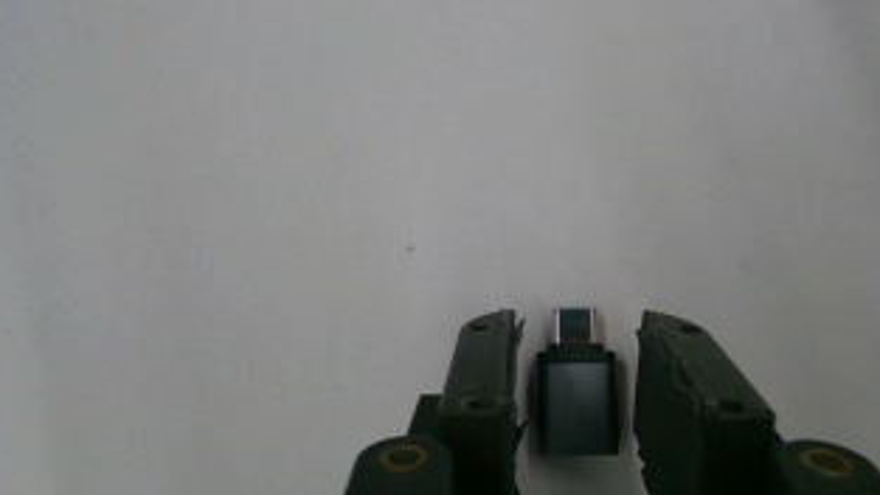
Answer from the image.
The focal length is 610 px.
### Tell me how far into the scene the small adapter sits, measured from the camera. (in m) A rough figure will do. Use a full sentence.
The range from the camera to the small adapter is 0.11 meters.

